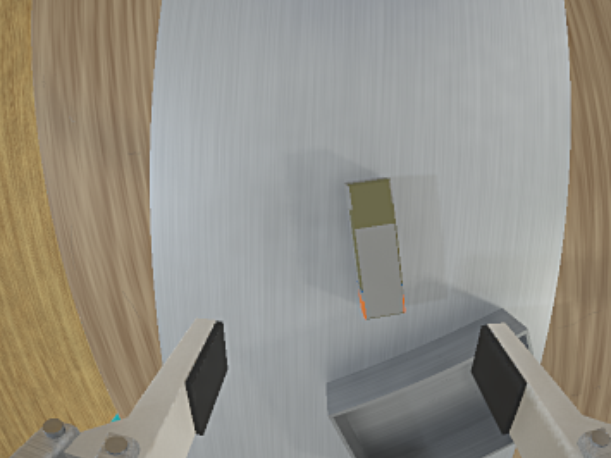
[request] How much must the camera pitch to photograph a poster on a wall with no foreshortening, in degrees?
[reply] about 80 deg
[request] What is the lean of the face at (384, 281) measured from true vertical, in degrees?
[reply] about 90 deg
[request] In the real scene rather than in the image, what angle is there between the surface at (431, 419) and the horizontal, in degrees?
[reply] about 0 deg
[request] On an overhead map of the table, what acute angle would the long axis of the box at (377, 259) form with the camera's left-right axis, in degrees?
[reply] about 81 deg
